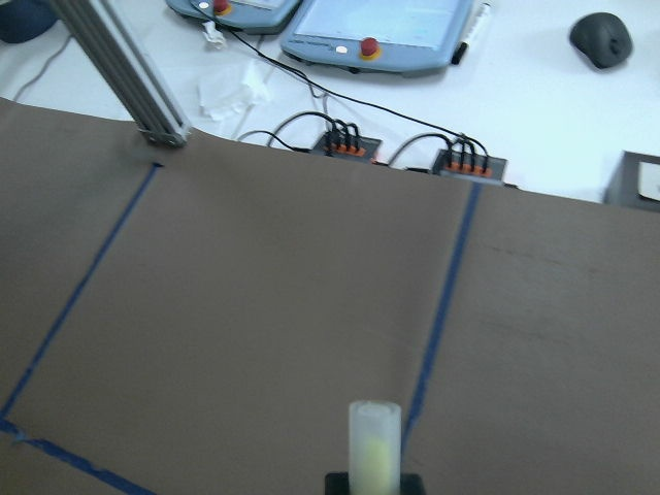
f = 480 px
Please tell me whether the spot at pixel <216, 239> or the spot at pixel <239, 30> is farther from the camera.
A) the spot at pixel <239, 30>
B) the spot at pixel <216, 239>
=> A) the spot at pixel <239, 30>
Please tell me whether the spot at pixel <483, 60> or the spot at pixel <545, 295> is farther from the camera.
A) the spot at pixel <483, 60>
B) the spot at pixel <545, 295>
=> A) the spot at pixel <483, 60>
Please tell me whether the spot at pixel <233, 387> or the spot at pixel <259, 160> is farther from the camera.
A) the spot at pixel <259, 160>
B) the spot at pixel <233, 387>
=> A) the spot at pixel <259, 160>
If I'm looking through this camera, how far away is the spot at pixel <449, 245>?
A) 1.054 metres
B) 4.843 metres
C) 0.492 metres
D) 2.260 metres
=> C) 0.492 metres
